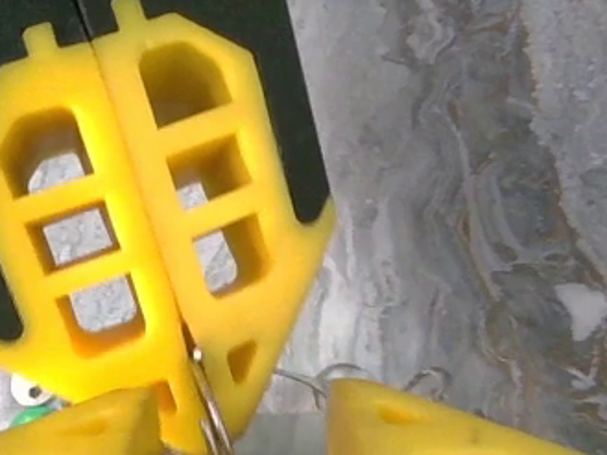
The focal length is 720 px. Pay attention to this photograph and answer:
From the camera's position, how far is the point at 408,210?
0.301 m

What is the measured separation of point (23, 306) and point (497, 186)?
0.245 m

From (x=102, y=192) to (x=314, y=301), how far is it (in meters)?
0.201

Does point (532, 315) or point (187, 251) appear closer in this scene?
point (187, 251)

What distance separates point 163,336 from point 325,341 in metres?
0.186

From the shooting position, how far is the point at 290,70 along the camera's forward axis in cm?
9.7

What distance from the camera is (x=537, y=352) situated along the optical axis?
0.280 meters

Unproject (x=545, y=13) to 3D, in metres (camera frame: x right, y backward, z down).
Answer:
(0.113, -0.340, -0.101)

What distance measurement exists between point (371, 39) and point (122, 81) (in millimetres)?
262

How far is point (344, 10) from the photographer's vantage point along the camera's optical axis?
0.341m

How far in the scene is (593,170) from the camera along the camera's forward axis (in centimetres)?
30.8

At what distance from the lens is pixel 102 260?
0.093 metres

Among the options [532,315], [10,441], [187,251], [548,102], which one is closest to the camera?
[10,441]

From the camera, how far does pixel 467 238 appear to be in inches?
11.68

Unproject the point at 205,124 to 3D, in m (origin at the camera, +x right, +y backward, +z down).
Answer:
(-0.013, -0.094, -0.014)

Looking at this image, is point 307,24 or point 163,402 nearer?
point 163,402

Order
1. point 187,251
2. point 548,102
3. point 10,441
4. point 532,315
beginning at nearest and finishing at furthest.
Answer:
1. point 10,441
2. point 187,251
3. point 532,315
4. point 548,102

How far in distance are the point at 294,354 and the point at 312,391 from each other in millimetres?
15

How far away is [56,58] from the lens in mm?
86

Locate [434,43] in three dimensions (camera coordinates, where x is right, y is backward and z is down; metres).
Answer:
(0.061, -0.334, -0.086)

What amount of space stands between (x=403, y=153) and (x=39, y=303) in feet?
0.776

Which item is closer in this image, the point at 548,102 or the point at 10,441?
the point at 10,441

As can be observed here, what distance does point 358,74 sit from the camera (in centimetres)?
32.7
